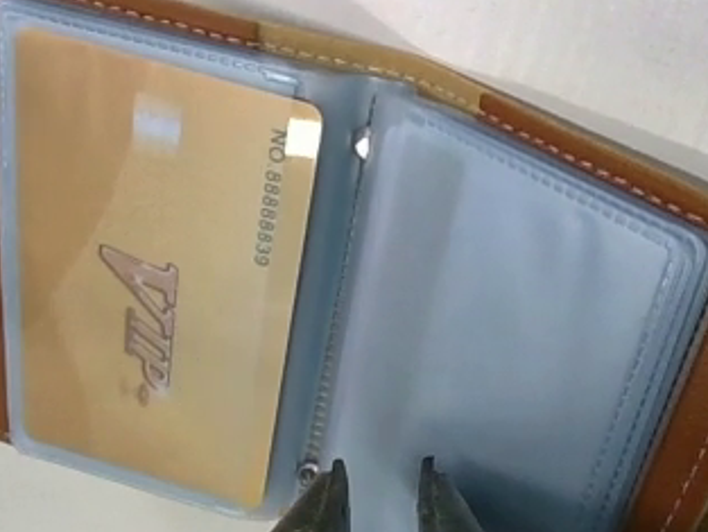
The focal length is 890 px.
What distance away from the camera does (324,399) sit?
0.17 metres

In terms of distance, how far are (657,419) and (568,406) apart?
13mm

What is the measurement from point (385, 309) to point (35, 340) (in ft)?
0.26

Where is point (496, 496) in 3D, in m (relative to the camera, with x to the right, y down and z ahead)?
(0.023, 0.037, 0.137)

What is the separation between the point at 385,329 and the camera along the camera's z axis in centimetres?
14.9

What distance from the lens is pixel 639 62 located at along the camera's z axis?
0.403 ft

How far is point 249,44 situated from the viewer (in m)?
0.15

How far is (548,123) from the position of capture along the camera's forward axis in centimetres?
12.7

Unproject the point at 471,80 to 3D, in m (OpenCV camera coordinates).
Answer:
(0.019, -0.029, 0.141)

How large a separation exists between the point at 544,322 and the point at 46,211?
3.82 inches

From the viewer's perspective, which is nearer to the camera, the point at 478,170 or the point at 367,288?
the point at 478,170

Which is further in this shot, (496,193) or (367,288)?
(367,288)

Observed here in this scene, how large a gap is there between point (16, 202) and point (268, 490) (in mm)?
73

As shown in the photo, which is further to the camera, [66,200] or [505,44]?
[66,200]

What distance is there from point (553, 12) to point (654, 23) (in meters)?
0.02

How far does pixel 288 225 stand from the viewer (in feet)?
0.50

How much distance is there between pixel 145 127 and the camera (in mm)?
156

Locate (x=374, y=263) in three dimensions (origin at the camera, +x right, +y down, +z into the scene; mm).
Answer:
(4, 0, 148)

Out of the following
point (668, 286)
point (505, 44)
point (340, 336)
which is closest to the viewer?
point (668, 286)

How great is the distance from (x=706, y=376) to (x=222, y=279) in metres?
0.09

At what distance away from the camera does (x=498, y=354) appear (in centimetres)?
13.2

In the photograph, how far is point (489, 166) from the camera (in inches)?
5.03

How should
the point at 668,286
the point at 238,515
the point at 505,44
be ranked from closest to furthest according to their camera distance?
the point at 668,286 → the point at 505,44 → the point at 238,515
